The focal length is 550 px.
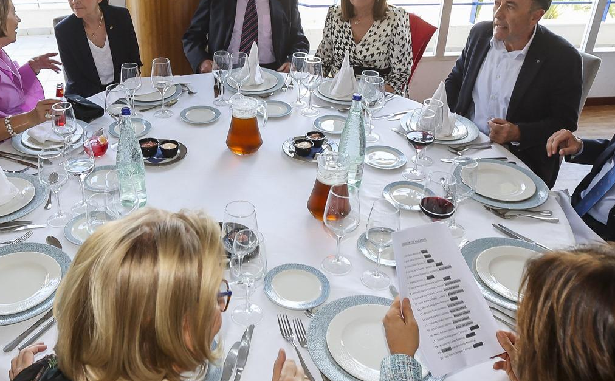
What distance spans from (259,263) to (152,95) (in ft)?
4.32

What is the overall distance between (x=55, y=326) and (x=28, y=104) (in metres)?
1.73

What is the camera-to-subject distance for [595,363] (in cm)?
87

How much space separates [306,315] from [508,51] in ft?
6.60

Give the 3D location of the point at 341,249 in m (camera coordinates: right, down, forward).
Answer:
(0.08, 0.16, 1.55)

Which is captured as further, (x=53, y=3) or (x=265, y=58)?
(x=53, y=3)

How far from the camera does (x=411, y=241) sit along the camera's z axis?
1.26 m

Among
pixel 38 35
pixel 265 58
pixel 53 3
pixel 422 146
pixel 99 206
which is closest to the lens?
pixel 99 206

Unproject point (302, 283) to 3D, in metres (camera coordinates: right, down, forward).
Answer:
(-0.02, 0.23, 1.40)

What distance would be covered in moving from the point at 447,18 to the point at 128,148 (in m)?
3.98

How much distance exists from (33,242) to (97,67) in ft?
6.48

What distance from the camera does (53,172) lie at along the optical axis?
161cm

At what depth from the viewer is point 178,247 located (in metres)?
0.86

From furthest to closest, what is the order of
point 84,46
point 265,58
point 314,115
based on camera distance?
point 265,58
point 84,46
point 314,115

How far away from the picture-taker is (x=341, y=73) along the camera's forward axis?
8.29 feet

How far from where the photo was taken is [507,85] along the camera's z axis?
2838mm

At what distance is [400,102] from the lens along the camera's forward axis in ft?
8.44

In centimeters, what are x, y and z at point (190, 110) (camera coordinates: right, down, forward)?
(-51, -34, 229)

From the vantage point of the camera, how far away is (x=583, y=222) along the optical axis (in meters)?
2.13

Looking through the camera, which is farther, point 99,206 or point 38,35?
point 38,35

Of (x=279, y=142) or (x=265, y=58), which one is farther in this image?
(x=265, y=58)

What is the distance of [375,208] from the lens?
67.7 inches

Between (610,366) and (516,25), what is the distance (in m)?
2.13
